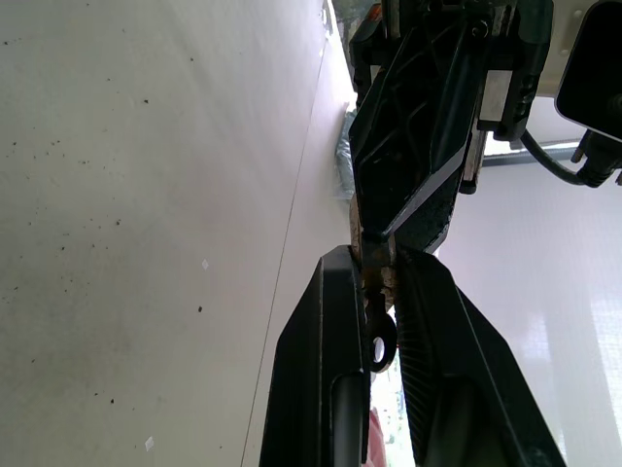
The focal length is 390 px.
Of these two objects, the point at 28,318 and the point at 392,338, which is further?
the point at 28,318

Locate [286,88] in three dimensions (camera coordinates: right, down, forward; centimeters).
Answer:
(-2.2, -16.2, 42.9)

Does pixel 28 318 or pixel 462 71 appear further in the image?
pixel 28 318

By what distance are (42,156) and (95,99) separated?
0.043 m

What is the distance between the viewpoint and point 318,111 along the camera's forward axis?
53.0 cm

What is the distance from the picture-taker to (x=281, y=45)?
16.64 inches

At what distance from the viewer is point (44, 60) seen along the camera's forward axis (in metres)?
0.155

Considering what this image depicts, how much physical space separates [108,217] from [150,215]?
29mm

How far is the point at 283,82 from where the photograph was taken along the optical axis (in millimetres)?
424

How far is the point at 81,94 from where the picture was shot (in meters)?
0.172

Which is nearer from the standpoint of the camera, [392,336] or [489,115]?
[392,336]

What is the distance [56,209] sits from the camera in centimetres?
15.6

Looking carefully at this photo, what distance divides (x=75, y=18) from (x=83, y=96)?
1.36 inches

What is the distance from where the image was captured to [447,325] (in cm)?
6.5

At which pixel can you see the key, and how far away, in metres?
[381,341], 0.085 metres

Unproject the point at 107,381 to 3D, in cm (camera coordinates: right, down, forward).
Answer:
(-9.0, 6.8, 17.3)

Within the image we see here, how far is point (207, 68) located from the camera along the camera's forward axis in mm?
274

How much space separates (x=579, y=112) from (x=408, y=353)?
0.112 meters
